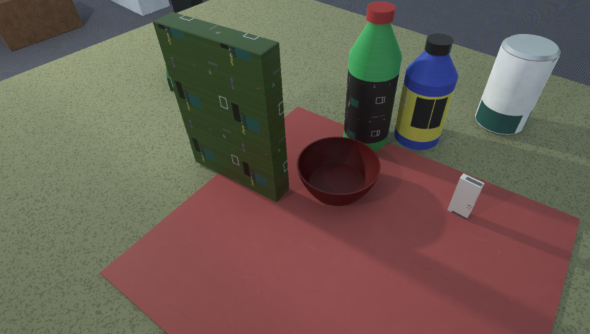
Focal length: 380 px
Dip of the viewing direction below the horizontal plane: 45 deg
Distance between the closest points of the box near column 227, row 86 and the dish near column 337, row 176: 0.011 m
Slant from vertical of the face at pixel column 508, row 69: 0 deg
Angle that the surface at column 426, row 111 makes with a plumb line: 0 deg
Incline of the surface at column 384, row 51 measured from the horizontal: 64 deg
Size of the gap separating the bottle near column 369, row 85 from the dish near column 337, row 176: 0.021 m
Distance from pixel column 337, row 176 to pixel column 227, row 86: 0.185 m
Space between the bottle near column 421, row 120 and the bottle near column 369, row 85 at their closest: 0.012 m
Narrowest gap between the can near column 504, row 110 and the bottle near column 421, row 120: 0.063 m
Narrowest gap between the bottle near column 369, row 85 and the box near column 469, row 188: 0.122 m
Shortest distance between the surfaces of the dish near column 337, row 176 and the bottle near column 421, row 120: 0.072 m
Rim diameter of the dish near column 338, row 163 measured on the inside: 0.095 m
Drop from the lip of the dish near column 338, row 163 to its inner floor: 0.034 m
